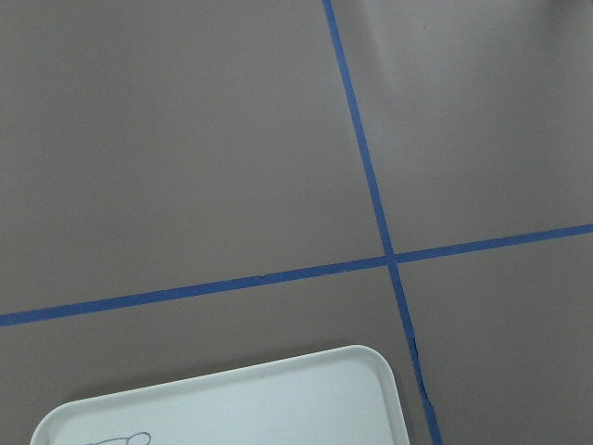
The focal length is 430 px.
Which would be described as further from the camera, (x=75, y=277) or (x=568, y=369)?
(x=568, y=369)

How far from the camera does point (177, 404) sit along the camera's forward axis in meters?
0.37

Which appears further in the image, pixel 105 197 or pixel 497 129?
pixel 497 129

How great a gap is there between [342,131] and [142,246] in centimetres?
24.3

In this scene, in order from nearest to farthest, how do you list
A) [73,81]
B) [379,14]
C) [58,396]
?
[58,396] → [73,81] → [379,14]

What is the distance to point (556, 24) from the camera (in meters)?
0.58

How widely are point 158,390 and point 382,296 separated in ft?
0.73

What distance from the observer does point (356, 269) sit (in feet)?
1.42

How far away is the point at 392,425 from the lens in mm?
393

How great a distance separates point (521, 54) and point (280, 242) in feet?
1.33

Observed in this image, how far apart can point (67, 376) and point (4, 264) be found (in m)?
0.12

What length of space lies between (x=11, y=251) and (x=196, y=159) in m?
0.19

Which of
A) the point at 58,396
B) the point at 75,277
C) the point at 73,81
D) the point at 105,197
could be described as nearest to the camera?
the point at 58,396

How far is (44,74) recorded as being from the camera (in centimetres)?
44.0

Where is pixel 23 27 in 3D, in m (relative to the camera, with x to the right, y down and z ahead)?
(-0.288, -0.209, 0.451)

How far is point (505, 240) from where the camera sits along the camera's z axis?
1.544ft

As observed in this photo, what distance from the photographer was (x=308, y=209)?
17.48 inches

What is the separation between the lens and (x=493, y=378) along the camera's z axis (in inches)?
16.68

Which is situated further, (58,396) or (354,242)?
(354,242)

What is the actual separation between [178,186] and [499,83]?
408mm

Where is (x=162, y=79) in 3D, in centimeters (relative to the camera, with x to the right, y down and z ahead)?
(-14.4, -15.6, 46.0)

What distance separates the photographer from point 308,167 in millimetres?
458

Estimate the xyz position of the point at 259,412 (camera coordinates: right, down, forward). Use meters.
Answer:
(-0.033, 0.165, 0.381)
